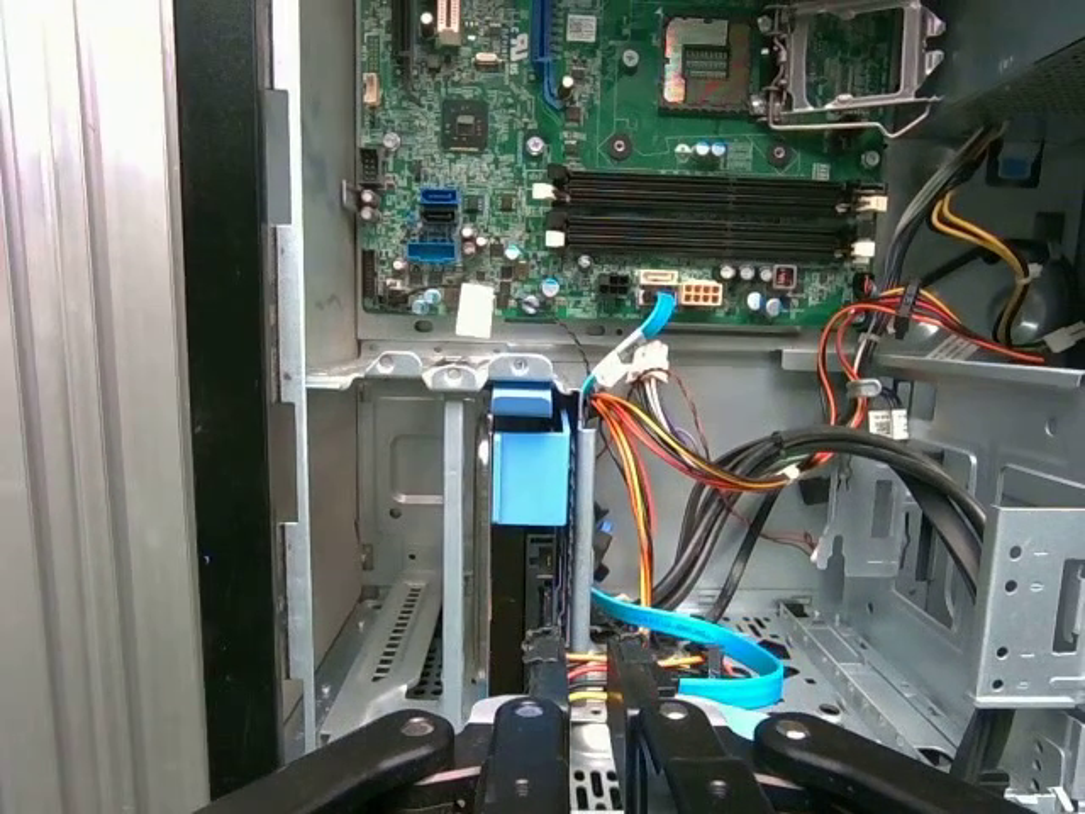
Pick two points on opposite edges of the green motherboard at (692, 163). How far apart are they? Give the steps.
True size ≈ 24.1 cm
Edge pixels: (360, 163), (879, 163)
Size in the image = 879 - 360 = 519 px
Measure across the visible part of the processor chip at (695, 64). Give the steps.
True size ≈ 4.0 cm
Edge pixels: (663, 63), (750, 68)
Size in the image = sqrt((750 - 663)^2 + (68 - 63)^2) = 87 px
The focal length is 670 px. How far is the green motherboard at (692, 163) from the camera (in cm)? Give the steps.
Distance = focal length * true size / size in the image = 670 * 24.1 / 519 = 31.1 cm
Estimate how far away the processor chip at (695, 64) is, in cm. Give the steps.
Distance = focal length * true size / size in the image = 670 * 4.0 / 87 = 30.8 cm
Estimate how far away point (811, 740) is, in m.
0.10
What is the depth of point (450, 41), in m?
0.30
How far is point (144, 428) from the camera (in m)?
0.34
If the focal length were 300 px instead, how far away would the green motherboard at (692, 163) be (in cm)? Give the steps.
Distance = focal length * true size / size in the image = 300 * 24.1 / 519 = 13.9 cm
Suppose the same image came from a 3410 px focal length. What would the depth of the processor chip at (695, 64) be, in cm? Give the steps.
Distance = focal length * true size / size in the image = 3410 * 4.0 / 87 = 156.8 cm
